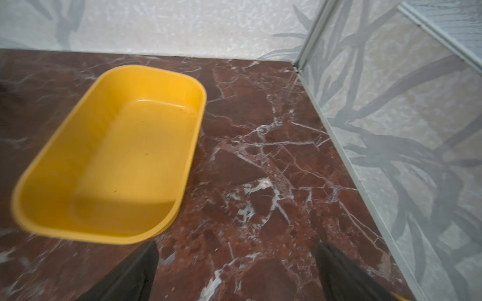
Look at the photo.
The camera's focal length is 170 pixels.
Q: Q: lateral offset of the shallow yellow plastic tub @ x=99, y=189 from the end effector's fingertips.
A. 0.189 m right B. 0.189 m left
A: B
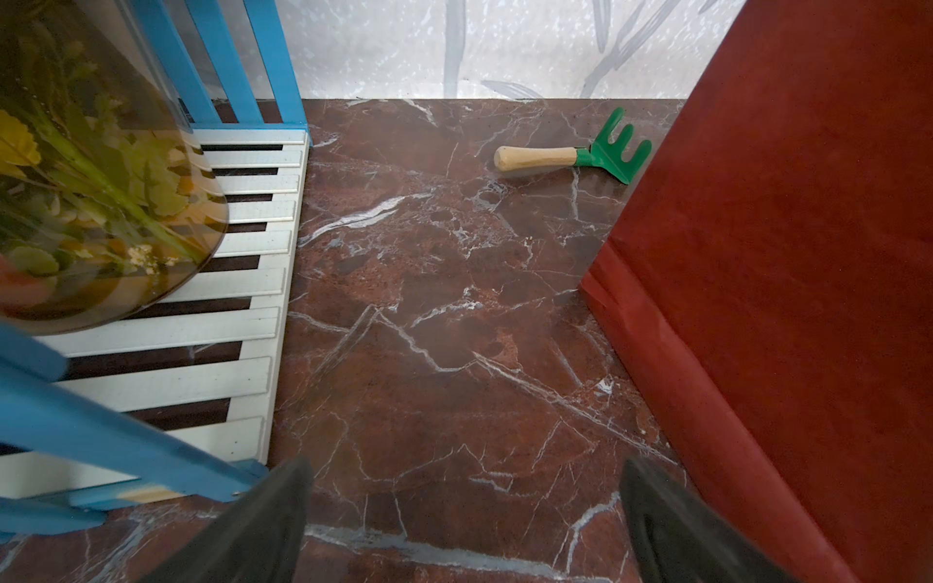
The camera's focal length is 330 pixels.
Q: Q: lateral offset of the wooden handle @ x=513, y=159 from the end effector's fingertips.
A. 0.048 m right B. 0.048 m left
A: A
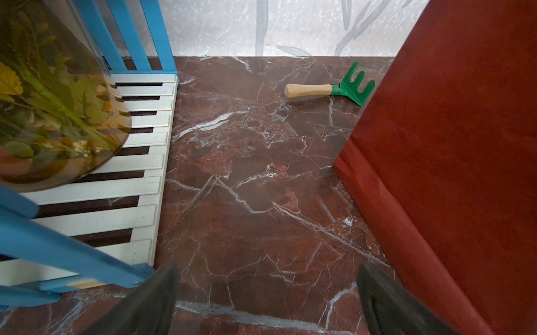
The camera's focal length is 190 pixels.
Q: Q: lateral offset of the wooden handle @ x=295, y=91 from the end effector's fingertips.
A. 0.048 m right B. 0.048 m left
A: A
